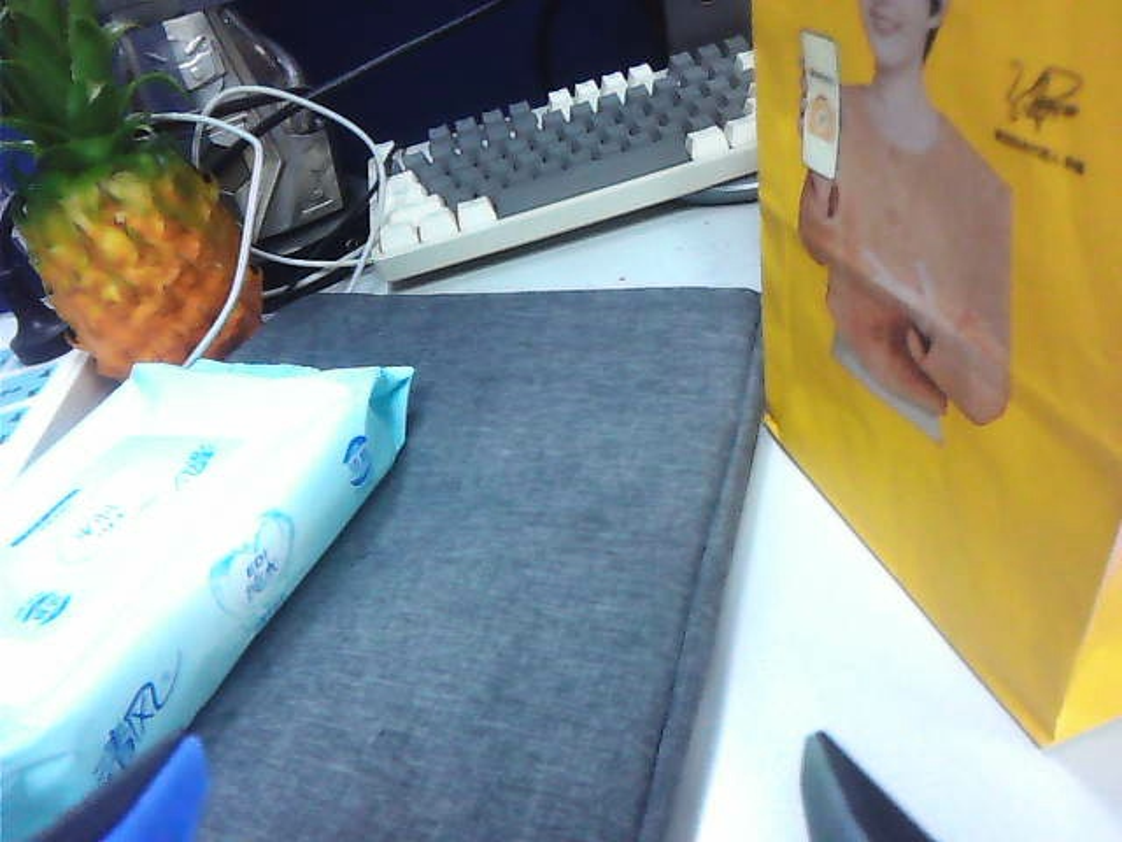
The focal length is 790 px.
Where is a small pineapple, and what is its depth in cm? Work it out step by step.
Location: (130, 232)
Endpoints: (17, 220), (164, 142)
Apparent size = √((164 − 17)² + (220 − 142)²) = 166 px
Physical size ≈ 8.1 cm
Distance = focal length × physical size / apparent size = 790 × 8.1 / 166 = 38.5 cm
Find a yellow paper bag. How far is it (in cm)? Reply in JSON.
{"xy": [944, 285], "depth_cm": 18.0}
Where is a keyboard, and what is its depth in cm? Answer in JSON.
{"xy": [637, 139], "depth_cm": 48.6}
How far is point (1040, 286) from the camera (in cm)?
15.2
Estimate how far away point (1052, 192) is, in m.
0.141
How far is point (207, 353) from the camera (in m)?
0.420
